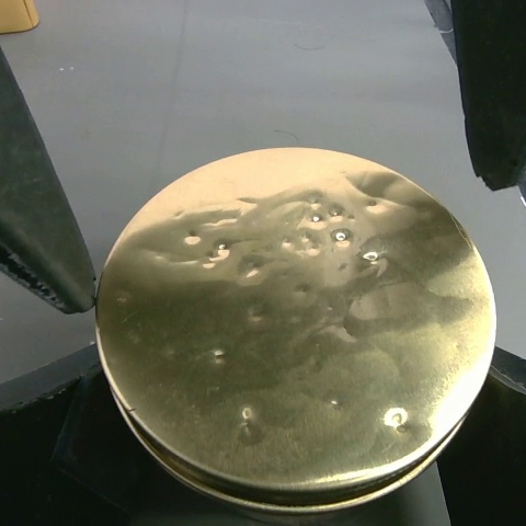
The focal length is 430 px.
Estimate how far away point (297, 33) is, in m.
0.285
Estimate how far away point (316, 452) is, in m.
0.069
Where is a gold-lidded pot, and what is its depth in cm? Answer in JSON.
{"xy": [297, 311], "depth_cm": 8.3}
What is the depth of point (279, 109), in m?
0.235
